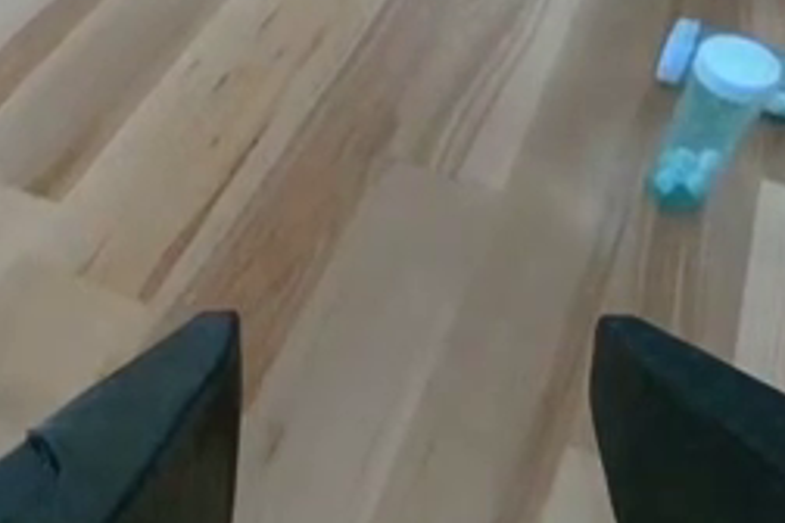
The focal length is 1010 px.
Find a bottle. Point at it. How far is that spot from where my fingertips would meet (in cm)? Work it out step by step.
Where the fingertips would meet: at (437, 366), depth ≈ 11.0 cm
Bottle: at (733, 70), depth ≈ 32.9 cm
Forward = object depth − fingertip depth = 32.9 − 11.0 = 21.9 cm
Right of the fingertips ≈ 11.7 cm
Down from the fingertips ≈ -5.8 cm
Distance = √(forward² + right² + down²) = √(21.9² + 11.7² + (-5.8)²) = 25.5 cm
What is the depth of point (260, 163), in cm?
36.1
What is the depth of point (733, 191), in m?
0.377
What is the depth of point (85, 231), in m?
0.331
